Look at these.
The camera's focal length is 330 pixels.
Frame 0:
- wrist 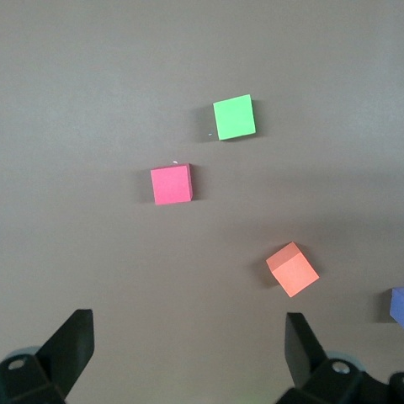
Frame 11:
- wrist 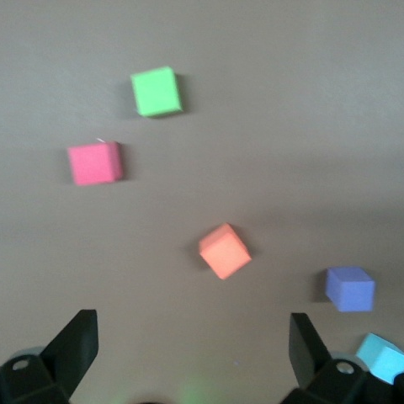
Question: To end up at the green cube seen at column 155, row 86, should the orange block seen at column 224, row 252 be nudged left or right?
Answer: left

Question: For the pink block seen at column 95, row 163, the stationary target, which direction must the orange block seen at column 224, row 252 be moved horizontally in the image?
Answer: left

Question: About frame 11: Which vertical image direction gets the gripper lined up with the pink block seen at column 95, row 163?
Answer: up

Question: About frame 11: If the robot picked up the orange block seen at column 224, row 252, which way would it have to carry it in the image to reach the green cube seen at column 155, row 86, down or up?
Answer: up

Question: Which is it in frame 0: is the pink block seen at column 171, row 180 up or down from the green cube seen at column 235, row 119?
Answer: down

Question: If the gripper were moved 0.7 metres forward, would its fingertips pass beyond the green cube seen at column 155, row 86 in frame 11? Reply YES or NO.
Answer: YES

